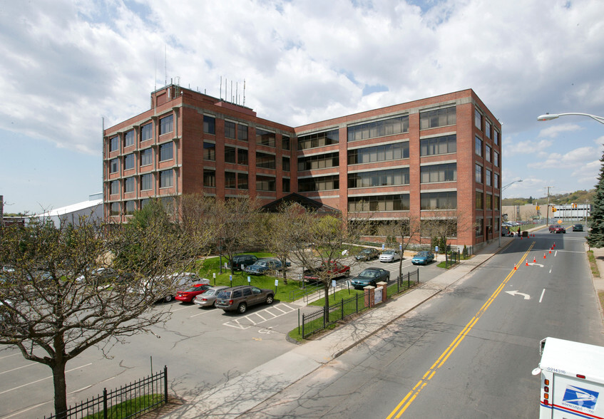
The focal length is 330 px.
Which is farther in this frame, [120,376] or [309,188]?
[309,188]

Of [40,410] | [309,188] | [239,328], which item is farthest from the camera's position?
[309,188]

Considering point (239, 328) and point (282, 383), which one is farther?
point (239, 328)

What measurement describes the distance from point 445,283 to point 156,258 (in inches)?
886

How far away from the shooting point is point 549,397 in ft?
24.0

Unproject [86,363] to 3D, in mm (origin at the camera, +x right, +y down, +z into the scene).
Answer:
(-8515, 6104, 13031)

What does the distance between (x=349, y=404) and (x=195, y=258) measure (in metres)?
6.42

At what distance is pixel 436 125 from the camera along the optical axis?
43.6 m

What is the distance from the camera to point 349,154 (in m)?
52.2

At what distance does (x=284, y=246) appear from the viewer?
18.9 metres

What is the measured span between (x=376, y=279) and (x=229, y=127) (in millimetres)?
32055

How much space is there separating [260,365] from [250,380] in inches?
48.0

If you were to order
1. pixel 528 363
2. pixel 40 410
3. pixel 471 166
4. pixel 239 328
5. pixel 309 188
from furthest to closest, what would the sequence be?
pixel 309 188, pixel 471 166, pixel 239 328, pixel 528 363, pixel 40 410

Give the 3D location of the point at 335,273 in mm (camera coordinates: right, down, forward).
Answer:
(1662, 3200, 16344)

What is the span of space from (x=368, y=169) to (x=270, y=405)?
142 ft

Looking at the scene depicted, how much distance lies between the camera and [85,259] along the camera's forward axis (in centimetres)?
799

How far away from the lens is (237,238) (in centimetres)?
2989

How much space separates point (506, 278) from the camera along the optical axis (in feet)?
88.2

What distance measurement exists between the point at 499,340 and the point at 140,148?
4848 centimetres

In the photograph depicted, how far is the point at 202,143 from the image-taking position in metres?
42.8

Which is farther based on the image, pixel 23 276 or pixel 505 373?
pixel 505 373

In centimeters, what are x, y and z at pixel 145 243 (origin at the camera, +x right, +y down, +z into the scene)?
(-460, 99, 966)

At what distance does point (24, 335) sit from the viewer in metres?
7.19
